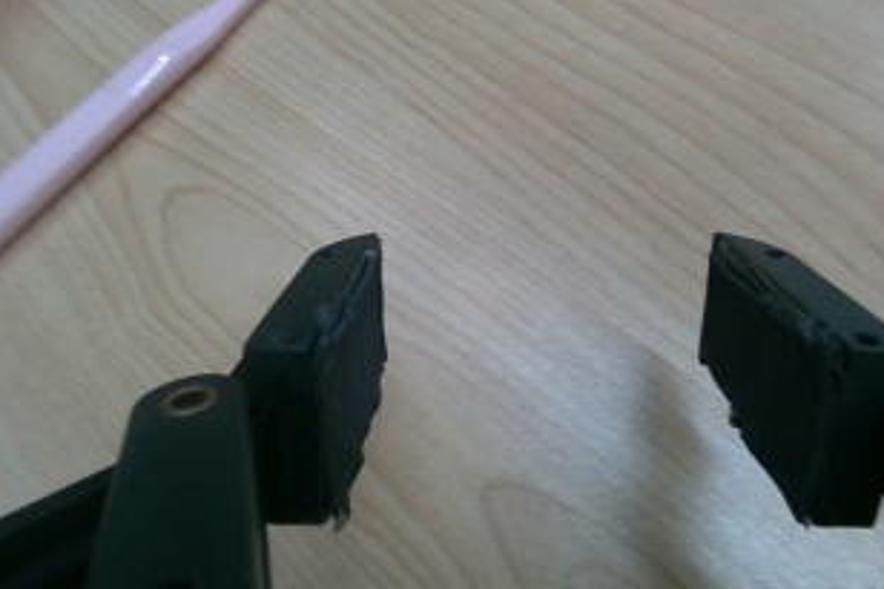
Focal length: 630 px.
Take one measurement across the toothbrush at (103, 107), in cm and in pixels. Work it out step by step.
Actual size ≈ 1.2 cm
Edges: (92, 95), (125, 131)
Size in the image = √((125 - 92)² + (131 - 95)²) = 49 px
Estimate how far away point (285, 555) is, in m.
0.109
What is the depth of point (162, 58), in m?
0.161
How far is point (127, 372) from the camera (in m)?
0.126
